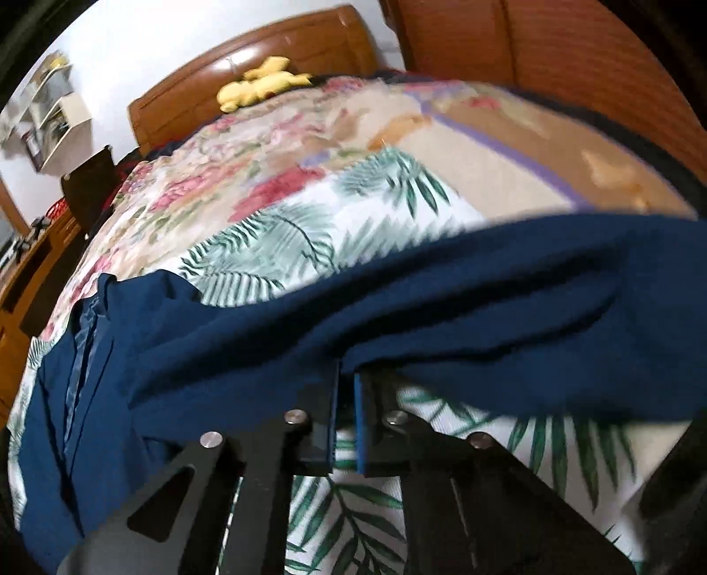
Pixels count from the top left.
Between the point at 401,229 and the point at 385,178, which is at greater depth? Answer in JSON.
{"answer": "point at 385,178"}
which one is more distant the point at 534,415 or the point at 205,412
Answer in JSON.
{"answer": "point at 205,412"}
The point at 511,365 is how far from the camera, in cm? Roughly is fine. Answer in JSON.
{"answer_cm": 10}
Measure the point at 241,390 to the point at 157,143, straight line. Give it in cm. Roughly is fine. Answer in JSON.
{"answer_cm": 175}
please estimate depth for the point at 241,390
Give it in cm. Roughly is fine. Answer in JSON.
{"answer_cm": 12}
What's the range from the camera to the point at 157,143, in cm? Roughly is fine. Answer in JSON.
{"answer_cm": 113}
